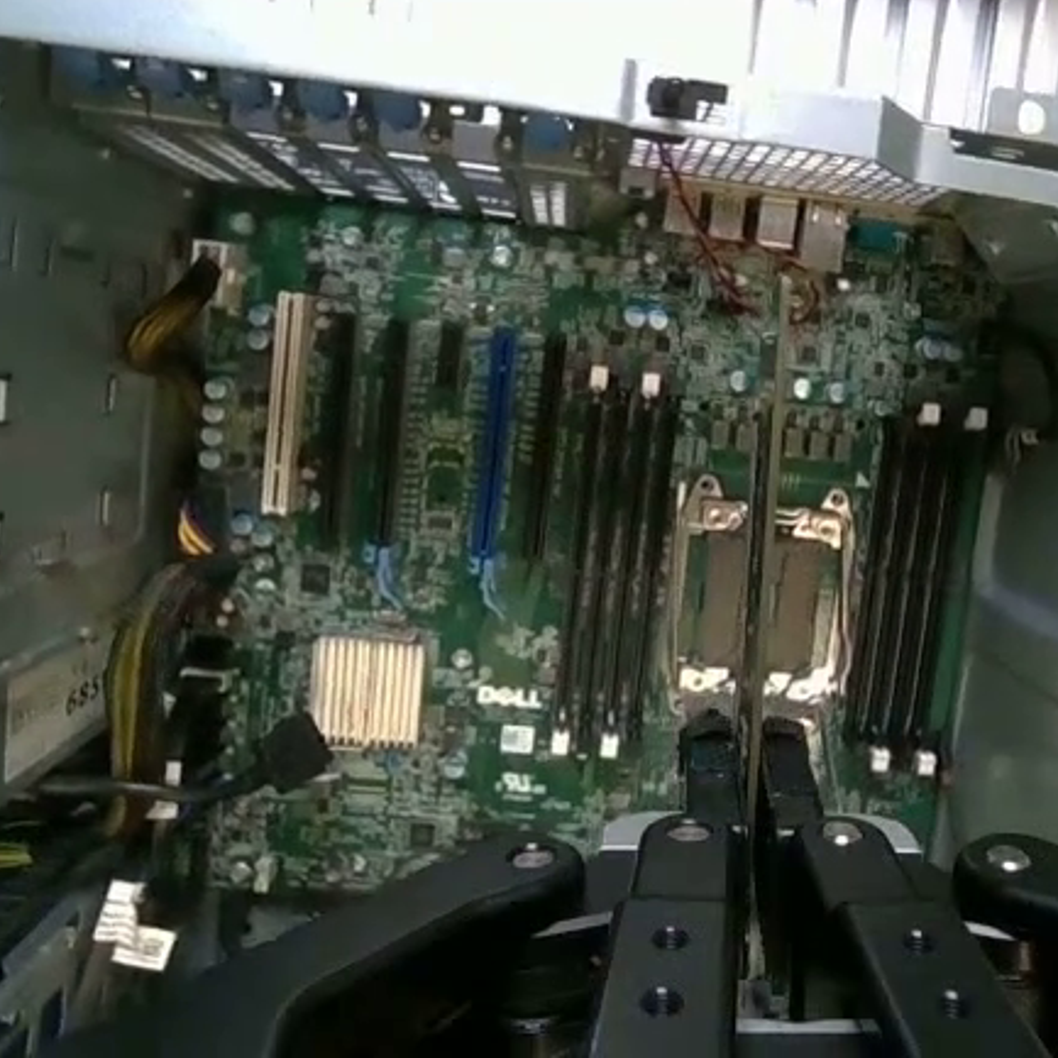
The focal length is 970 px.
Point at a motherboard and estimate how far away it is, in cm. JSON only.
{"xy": [502, 453], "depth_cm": 38.5}
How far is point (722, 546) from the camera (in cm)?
40.3
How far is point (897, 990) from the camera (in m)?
0.078
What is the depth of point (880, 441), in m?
0.409
